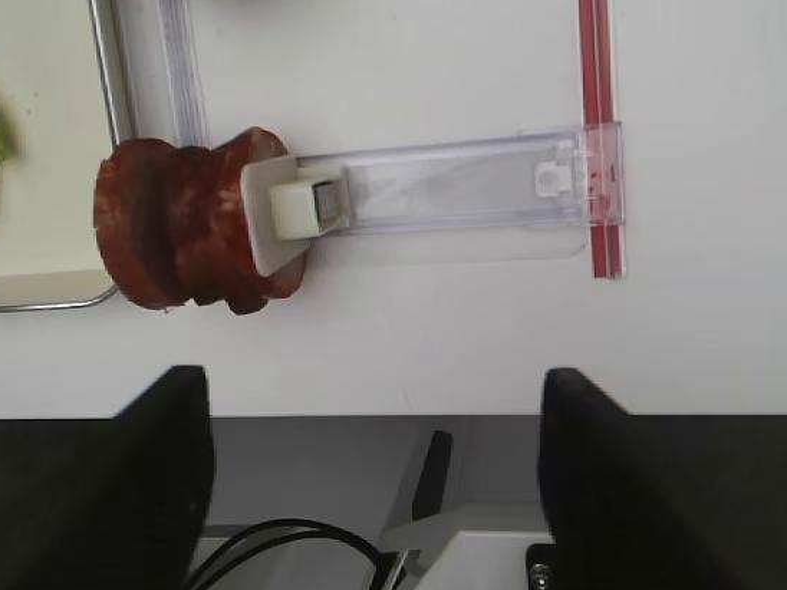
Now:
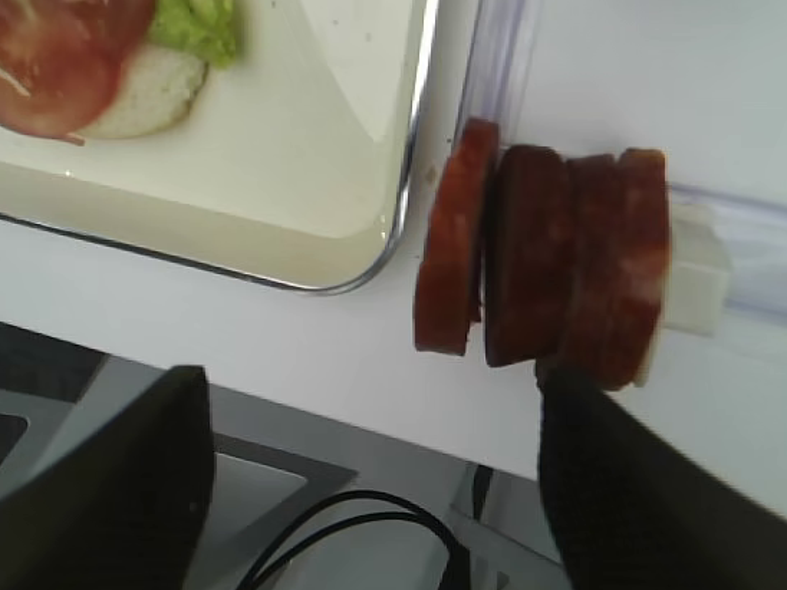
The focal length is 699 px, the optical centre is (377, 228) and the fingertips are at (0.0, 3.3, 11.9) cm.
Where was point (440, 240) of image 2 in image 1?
[105, 214]
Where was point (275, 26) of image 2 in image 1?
[33, 126]
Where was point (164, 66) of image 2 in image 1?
out of view
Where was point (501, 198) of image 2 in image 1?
[163, 184]
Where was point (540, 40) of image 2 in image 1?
[204, 84]
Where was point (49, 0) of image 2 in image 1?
out of view
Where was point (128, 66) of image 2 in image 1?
out of view
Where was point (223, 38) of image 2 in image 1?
out of view
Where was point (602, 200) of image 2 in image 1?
[214, 164]
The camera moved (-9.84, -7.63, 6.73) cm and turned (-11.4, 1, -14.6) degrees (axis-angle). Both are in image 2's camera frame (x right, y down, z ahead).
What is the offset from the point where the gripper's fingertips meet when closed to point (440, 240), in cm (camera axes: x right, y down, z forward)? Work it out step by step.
Same point in image 1: (105, 214)
Lens distortion: small
With the camera's turn undone = (105, 214) rotated by (11.4, -1, 14.6) degrees = (112, 0)
Parallax in x = 112 - 440 = -328 px
Pixels from centre = 112 - 377 = -265 px
Depth = (focal length * move right - pixels from centre * move ahead) / parallax = (699 * (-9.84) - (-265) * 6.73) / (-328) = (-6878.16 - (-1783.45)) / (-328) = -5094.71 / (-328) = 15.5 cm
Right of the camera = (x - centre x) * depth / focal length = (440 - 377) * 15.5 / 699 = 1.4 cm
Down from the camera = (y - centre y) * depth / focal length = (240 - 228) * 15.5 / 699 = 0.3 cm
Offset = (right, down, depth) - fingertips = (1.4, 0.3, 15.5) - (0.0, 3.3, 11.9) = (1.4, -3.0, 3.6) cm
Between the fingers? no
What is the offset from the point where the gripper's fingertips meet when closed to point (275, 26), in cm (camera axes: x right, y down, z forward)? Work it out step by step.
Same point in image 1: (33, 126)
Lens distortion: small
With the camera's turn undone = (33, 126) rotated by (11.4, -1, 14.6) degrees = (53, -116)
Parallax in x = 53 - 275 = -222 px
Pixels from centre = 53 - 377 = -324 px
Depth = (focal length * move right - pixels from centre * move ahead) / parallax = (699 * (-9.84) - (-324) * 6.73) / (-222) = (-6878.16 - (-2180.52)) / (-222) = -4697.64 / (-222) = 21.2 cm
Right of the camera = (x - centre x) * depth / focal length = (275 - 377) * 21.2 / 699 = -3.1 cm
Down from the camera = (y - centre y) * depth / focal length = (26 - 228) * 21.2 / 699 = -6.1 cm
Offset = (right, down, depth) - fingertips = (-3.1, -6.1, 21.2) - (0.0, 3.3, 11.9) = (-3.1, -9.4, 9.3) cm
Between the fingers? no
